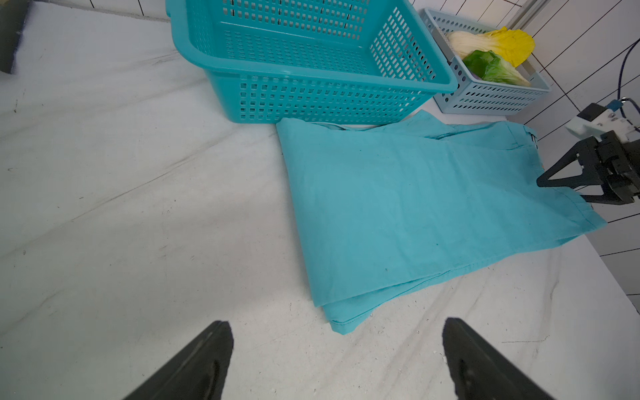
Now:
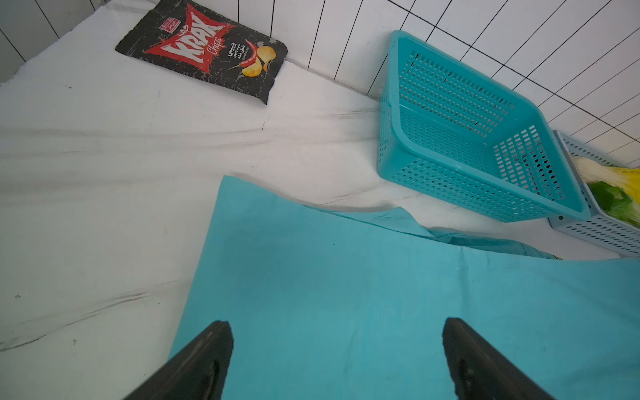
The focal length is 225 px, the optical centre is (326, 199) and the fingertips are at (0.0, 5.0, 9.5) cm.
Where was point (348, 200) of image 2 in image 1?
[189, 163]
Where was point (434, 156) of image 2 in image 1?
[251, 67]
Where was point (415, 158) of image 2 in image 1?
[238, 80]
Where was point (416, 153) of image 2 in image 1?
[227, 71]
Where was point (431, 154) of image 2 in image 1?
[245, 66]
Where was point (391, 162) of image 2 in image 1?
[226, 97]
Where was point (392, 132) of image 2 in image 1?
[180, 52]
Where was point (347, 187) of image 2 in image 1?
[185, 148]
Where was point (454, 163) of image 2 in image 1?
[281, 69]
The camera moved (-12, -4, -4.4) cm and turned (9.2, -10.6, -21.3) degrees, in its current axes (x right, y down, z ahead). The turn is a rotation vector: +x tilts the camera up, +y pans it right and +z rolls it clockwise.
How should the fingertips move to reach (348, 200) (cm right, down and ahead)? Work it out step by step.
Same point in image 1: (189, 163)
Lens distortion: small
With the camera's turn undone = (189, 163) rotated by (-9.2, 10.6, 21.3) degrees = (256, 165)
Shift in x = 256 - 348 = -92 px
Pixels from centre = 256 - 326 = -70 px
Depth = (focal length * move right - pixels from centre * move ahead) / shift = (225 * (-12) - (-70) * (-4.4)) / (-92) = (-2700 - 308) / (-92) = -3008 / (-92) = 32.7 cm
Right of the camera = (x - centre x) * depth / focal length = (348 - 326) * 32.7 / 225 = 3.2 cm
Down from the camera = (y - centre y) * depth / focal length = (200 - 199) * 32.7 / 225 = 0.1 cm
Offset = (right, down, depth) - fingertips = (3.2, 0.1, 32.7) - (0.0, 5.0, 9.5) = (3.2, -4.9, 23.2) cm
Between the fingers? no
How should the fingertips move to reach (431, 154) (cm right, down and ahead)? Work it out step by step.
Same point in image 1: (245, 66)
Lens distortion: small
With the camera's turn undone = (245, 66) rotated by (-9.2, 10.6, 21.3) degrees = (334, 103)
Shift in x = 334 - 431 = -97 px
Pixels from centre = 334 - 326 = 8 px
Depth = (focal length * move right - pixels from centre * move ahead) / shift = (225 * (-12) - 8 * (-4.4)) / (-97) = (-2700 - (-35.2)) / (-97) = -2664.8 / (-97) = 27.5 cm
Right of the camera ~ 12.7 cm
Down from the camera ~ -5.1 cm
Offset = (right, down, depth) - fingertips = (12.7, -5.1, 27.5) - (0.0, 5.0, 9.5) = (12.7, -10.1, 18.0) cm
Between the fingers? no
